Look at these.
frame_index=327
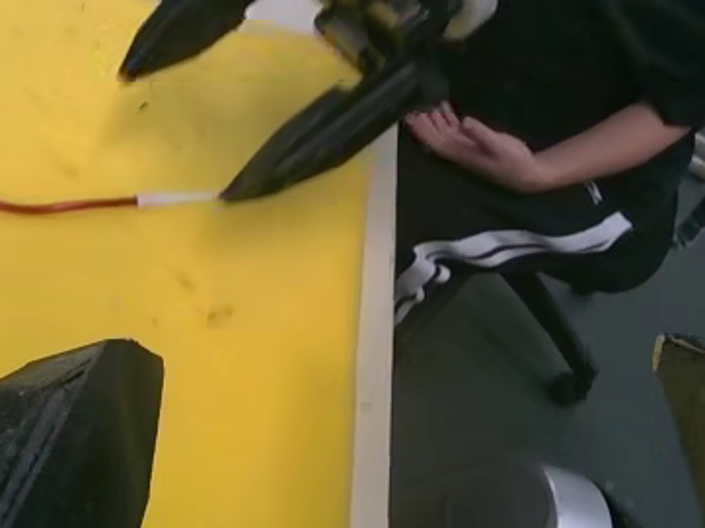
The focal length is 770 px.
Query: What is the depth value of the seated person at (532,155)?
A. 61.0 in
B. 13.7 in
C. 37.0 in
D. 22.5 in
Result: C
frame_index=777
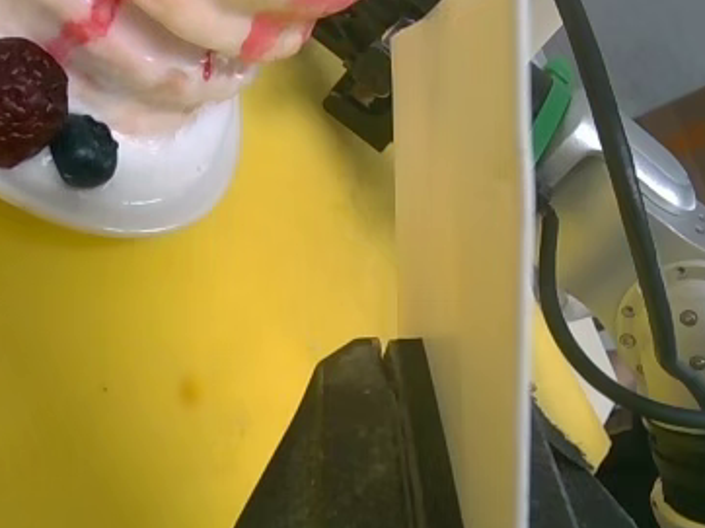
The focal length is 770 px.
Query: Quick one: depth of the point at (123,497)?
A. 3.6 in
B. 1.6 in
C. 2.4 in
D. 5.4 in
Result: D
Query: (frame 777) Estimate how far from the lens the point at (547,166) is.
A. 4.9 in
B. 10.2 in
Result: B
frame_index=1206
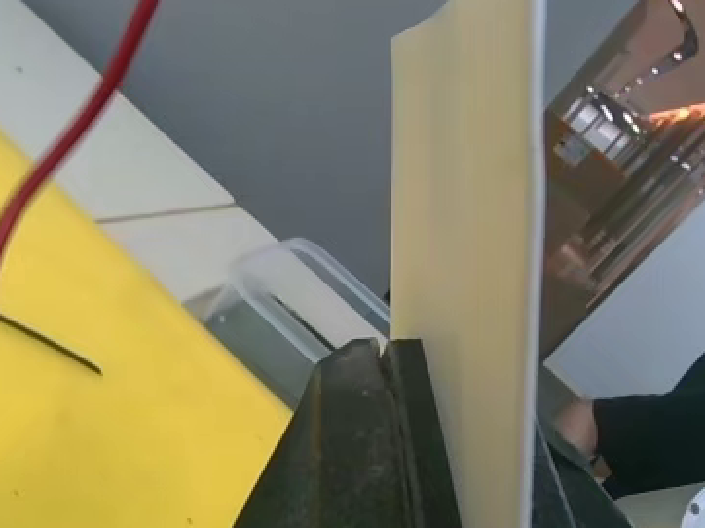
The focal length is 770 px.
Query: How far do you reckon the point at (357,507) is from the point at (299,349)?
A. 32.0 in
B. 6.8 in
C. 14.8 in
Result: C
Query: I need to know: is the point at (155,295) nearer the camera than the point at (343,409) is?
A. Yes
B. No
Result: B
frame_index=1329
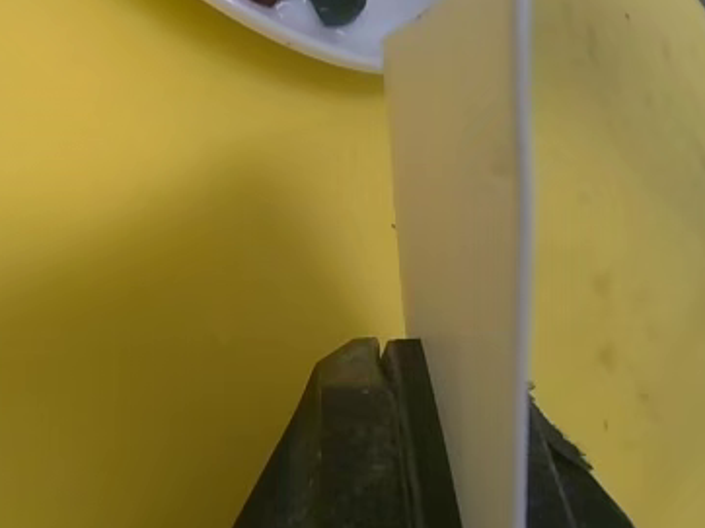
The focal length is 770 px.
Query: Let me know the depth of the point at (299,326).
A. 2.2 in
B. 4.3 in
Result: B
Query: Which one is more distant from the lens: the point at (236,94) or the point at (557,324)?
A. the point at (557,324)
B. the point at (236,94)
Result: A
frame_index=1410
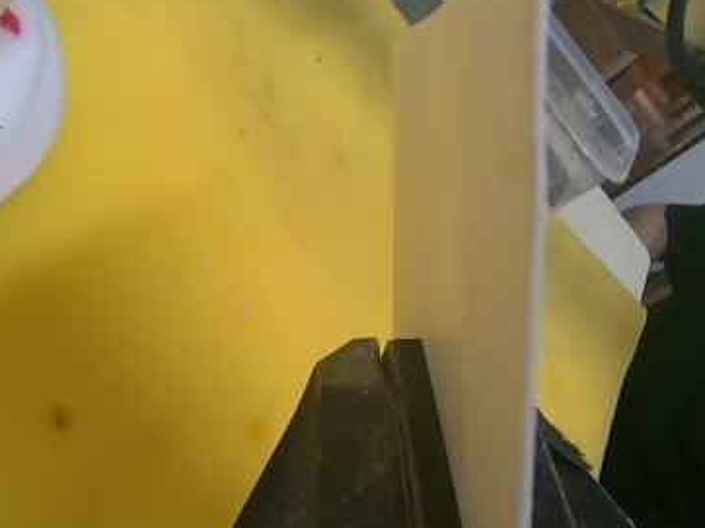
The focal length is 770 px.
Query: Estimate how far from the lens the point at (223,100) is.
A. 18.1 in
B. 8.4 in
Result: B
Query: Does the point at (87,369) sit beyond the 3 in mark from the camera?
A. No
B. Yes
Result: B
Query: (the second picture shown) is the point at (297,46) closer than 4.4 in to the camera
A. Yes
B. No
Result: B
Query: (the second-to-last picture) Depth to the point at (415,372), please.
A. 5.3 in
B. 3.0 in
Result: B
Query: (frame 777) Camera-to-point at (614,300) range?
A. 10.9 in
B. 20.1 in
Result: A
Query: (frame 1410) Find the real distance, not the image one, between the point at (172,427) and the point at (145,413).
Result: 0.2 in
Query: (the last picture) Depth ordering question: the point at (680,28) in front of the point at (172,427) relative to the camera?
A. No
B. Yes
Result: A
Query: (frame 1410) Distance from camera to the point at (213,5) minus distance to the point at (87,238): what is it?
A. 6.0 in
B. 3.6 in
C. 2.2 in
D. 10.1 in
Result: B
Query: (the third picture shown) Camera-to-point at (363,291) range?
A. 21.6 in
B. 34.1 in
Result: A
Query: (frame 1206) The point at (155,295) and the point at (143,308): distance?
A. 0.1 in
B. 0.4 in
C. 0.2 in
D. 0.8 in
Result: D
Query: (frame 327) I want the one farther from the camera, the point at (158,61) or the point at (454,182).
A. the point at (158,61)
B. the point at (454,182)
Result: B
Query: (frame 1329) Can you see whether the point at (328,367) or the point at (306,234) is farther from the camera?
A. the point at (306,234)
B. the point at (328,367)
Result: A
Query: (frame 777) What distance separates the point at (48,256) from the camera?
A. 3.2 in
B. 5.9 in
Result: B
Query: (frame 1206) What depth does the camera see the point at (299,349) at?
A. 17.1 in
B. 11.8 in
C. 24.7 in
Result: A
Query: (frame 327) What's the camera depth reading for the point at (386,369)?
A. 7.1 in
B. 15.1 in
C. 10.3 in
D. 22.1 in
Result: C
